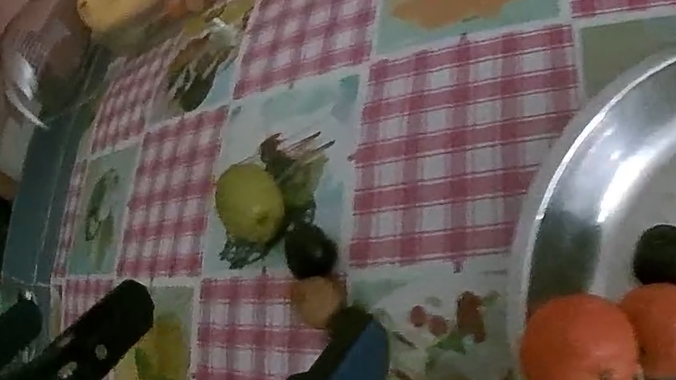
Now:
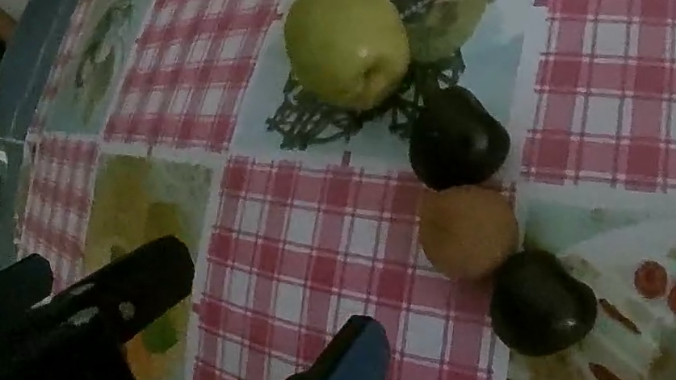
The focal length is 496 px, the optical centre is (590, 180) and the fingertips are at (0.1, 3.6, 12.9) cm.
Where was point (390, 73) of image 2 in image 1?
[274, 218]
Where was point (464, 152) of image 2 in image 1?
[311, 259]
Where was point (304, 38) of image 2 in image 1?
[224, 202]
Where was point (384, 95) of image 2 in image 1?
[274, 231]
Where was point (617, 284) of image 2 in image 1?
[402, 322]
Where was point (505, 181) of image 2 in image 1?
[340, 271]
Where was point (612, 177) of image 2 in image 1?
[393, 259]
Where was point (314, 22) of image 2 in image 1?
[228, 193]
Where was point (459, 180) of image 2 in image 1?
[311, 274]
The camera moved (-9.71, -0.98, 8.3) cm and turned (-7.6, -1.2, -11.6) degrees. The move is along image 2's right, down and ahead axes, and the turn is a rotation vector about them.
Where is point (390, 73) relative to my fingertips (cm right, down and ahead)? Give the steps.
Same point in image 1: (274, 218)
Lens distortion: too large to triangulate
Depth by eye: about 13.5 cm
Right of the camera: about -5.9 cm
Down from the camera: about -3.2 cm
Offset = (right, down, depth) - fingertips = (-5.9, -3.2, 13.5) - (0.1, 3.6, 12.9) = (-6.0, -6.8, 0.6) cm
Between the fingers? no
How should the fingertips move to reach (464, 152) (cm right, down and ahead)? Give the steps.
Same point in image 1: (311, 259)
Lens distortion: too large to triangulate
Depth by eye: about 12.6 cm
Right of the camera = (x - centre x) * depth / focal length = (464 - 590) * 12.6 / 496 = -3.2 cm
Down from the camera = (y - centre y) * depth / focal length = (152 - 180) * 12.6 / 496 = -0.7 cm
Offset = (right, down, depth) - fingertips = (-3.2, -0.7, 12.6) - (0.1, 3.6, 12.9) = (-3.3, -4.3, -0.3) cm
Between the fingers? no
